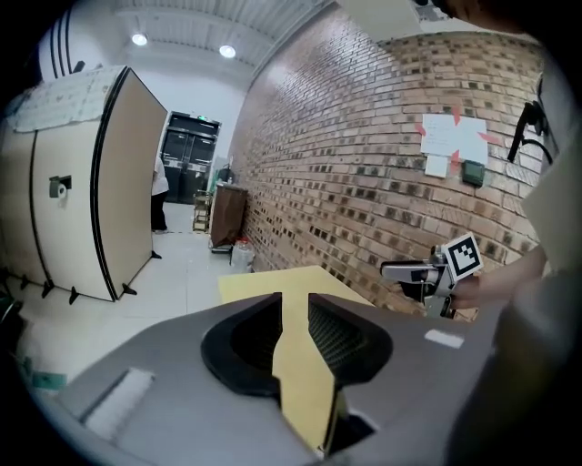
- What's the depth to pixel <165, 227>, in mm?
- Its depth is about 2166 mm.
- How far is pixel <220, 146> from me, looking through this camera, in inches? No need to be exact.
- Depth: 169 in.
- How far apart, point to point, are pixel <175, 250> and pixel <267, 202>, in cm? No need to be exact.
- approx 162 cm
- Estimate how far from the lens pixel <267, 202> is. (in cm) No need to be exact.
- The depth is 151 cm.
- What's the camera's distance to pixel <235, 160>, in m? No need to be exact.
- Maybe 3.25 m.
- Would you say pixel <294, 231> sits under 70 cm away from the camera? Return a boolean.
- false
